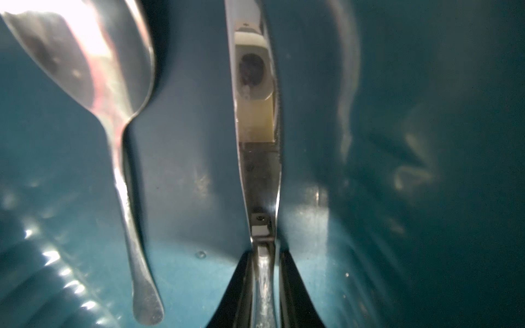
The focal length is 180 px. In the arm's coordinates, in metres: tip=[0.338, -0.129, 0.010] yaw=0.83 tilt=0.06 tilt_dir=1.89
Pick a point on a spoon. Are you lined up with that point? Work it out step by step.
Spoon: at (86, 40)
Spot straight below the gripper: (263, 265)
Gap right in the picture ≈ -0.051 m
Gap up in the picture ≈ 0.093 m
Picture right, in the arm's axes = (cos(yaw), sin(yaw)) = (cos(0.83), sin(0.83)) = (0.675, 0.738)
Picture up, in the arm's axes = (-sin(yaw), cos(yaw)) = (-0.738, 0.675)
Move = gap right × picture right + gap up × picture up = -0.051 × (0.675, 0.738) + 0.093 × (-0.738, 0.675) = (-0.103, 0.025) m
New position = tip + move = (0.338, -0.129) + (-0.103, 0.025) = (0.235, -0.104) m
Distance to move = √((-0.103)² + 0.025²) = 0.106 m
Lined up (within 0.02 m)? 0.106 ≥ 0.02, so no
